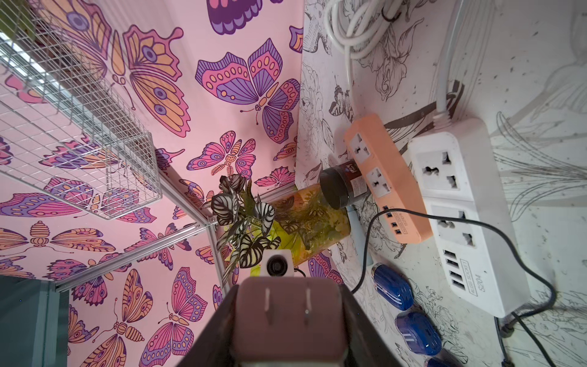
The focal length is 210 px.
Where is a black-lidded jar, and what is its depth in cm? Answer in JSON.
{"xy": [343, 185], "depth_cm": 33.2}
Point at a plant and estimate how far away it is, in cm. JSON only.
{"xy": [245, 239], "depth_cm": 36.9}
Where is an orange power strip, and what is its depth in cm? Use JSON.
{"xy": [390, 180], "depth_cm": 24.9}
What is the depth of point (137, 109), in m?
0.405
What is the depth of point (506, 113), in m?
0.149
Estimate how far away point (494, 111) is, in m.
0.155
